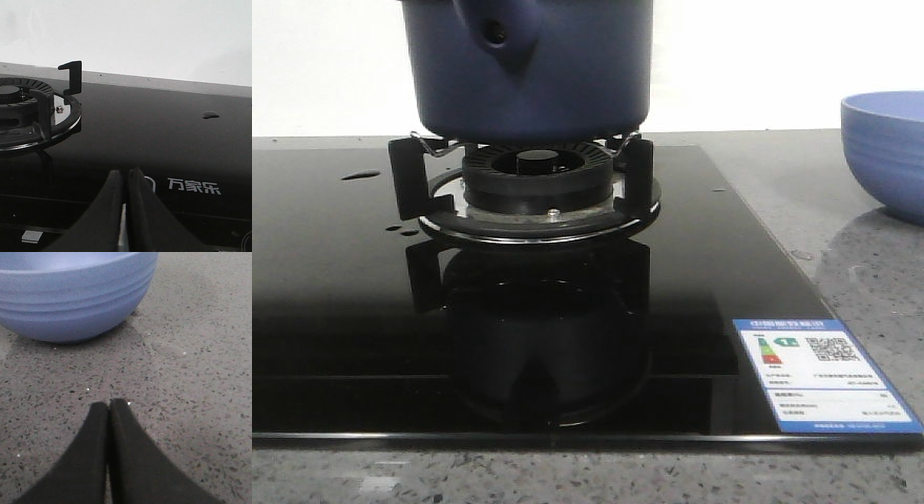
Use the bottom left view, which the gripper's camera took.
Please estimate the fingertips' distance from the bowl seen at (57, 274).
a. 6 cm b. 10 cm
b

